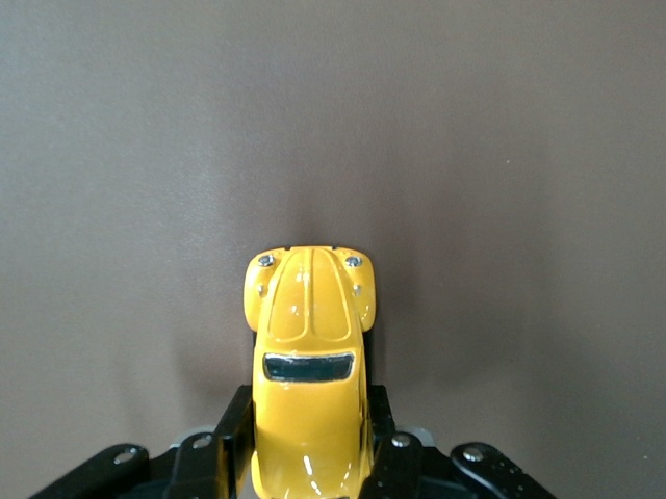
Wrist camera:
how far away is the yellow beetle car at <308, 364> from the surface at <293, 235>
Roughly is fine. 5 cm
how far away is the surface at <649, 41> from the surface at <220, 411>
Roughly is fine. 23 cm
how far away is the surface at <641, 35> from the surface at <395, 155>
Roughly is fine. 11 cm
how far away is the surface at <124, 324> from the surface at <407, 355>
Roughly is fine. 11 cm
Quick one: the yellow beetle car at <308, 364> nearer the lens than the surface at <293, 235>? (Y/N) Y
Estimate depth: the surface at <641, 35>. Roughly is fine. 16 cm
